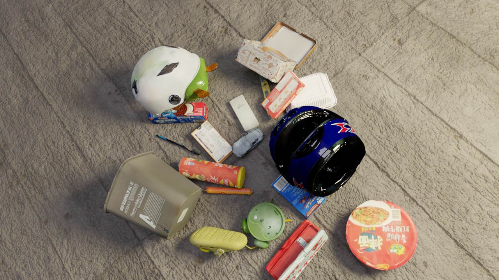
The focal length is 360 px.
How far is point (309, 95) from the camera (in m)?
1.183
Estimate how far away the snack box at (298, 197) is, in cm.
113.1
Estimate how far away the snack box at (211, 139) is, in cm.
123.7
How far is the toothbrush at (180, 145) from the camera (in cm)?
126.6
